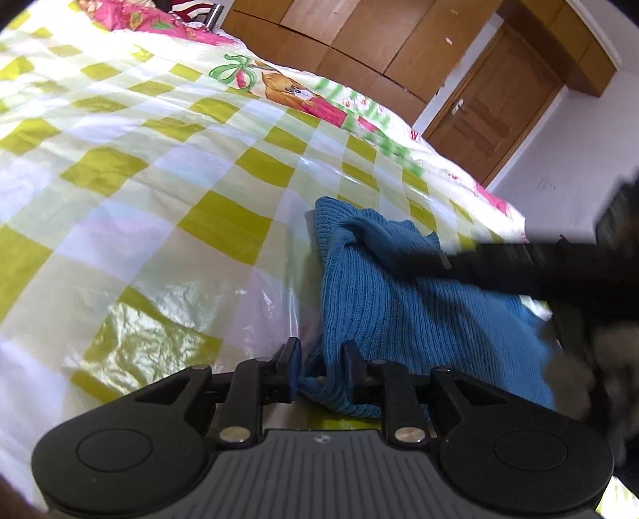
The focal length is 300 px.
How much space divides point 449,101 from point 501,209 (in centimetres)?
188.3

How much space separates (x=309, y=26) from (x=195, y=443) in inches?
92.43

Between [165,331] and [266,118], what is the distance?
0.363 meters

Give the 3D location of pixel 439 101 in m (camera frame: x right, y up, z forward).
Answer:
(1.092, 1.645, 2.263)

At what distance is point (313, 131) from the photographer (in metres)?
0.426

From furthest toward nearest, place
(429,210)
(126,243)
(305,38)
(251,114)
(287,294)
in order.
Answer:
(305,38), (429,210), (251,114), (287,294), (126,243)

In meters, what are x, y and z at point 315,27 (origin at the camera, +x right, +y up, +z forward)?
(-0.048, 1.769, 1.548)

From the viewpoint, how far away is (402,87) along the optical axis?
1.815 meters

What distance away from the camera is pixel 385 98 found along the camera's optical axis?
1.889m

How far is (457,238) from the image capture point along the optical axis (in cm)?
45.0

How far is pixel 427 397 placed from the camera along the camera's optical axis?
0.093 meters

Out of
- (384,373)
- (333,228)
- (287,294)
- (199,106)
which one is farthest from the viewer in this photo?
(199,106)

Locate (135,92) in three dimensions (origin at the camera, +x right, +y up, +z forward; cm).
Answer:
(-24.7, 24.6, 28.0)

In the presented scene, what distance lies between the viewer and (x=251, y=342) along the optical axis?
0.145 metres

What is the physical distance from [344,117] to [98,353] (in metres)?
0.569

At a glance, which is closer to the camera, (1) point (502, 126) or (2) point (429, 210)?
(2) point (429, 210)

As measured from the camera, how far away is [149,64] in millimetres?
340

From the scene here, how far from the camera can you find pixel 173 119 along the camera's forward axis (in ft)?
0.873

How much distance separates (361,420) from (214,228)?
0.146 meters

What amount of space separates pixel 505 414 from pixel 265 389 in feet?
0.239

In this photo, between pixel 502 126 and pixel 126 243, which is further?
pixel 502 126

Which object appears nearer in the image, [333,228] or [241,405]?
[241,405]

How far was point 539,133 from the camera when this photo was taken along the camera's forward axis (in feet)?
7.299
